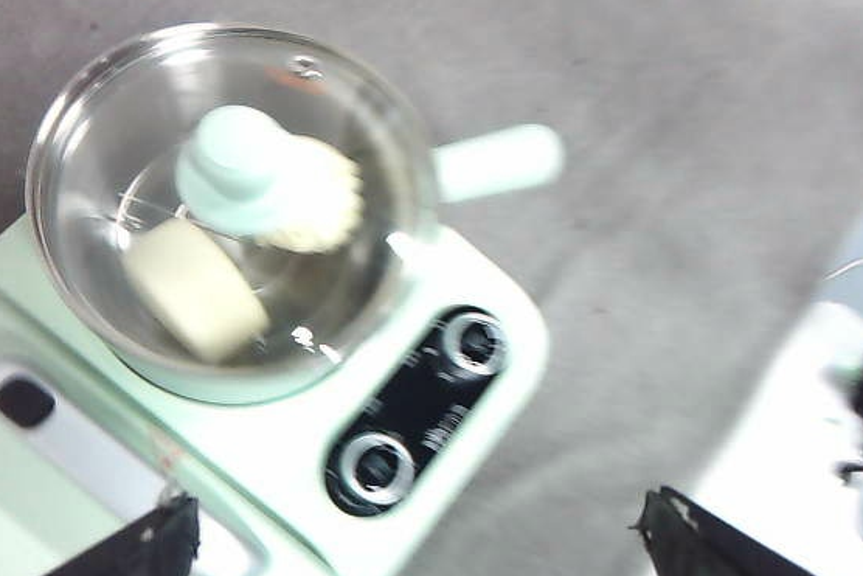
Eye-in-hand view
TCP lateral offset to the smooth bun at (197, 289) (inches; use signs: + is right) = -4
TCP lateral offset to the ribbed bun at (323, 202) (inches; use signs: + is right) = -2
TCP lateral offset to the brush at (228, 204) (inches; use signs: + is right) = -3
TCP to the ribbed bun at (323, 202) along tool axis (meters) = 0.21
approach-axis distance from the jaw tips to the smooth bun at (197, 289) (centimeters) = 17
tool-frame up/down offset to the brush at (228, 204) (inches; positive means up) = 1
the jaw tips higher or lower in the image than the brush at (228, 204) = lower
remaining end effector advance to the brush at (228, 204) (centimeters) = 16
